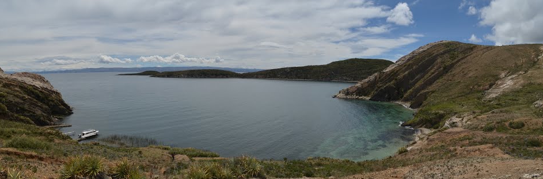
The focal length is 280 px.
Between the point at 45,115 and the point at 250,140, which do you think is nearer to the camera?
the point at 250,140

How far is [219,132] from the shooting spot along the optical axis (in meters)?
52.2

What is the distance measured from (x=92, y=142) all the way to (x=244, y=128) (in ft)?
84.3

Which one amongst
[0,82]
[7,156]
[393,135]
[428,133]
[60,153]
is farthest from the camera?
[0,82]

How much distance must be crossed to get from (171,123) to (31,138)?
113 feet

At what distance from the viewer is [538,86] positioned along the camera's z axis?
57.3 m

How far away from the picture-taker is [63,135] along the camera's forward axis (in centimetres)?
3729

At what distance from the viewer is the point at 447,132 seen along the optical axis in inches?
1507

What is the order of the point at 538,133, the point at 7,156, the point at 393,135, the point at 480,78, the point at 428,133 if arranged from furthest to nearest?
the point at 480,78, the point at 393,135, the point at 428,133, the point at 538,133, the point at 7,156

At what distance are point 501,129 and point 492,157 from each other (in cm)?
1777

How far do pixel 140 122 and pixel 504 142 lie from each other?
6045 cm

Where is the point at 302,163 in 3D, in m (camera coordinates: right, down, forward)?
(3.10, 7.47, 28.32)

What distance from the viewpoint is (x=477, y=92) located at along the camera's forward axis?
69.1 metres

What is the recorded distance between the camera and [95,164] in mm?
16265

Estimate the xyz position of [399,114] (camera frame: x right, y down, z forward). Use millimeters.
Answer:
(32732, 6345, 72720)

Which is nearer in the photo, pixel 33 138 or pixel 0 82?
pixel 33 138

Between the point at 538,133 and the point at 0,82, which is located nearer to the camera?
the point at 538,133

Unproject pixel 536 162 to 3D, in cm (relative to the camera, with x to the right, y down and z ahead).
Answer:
(1450, 397, 1572)

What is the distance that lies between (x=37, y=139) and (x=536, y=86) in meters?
83.0

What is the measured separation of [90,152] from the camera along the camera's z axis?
26403 mm

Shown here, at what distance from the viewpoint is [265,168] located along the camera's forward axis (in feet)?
74.8

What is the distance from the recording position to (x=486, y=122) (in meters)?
38.4

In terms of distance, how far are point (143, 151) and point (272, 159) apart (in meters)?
15.2
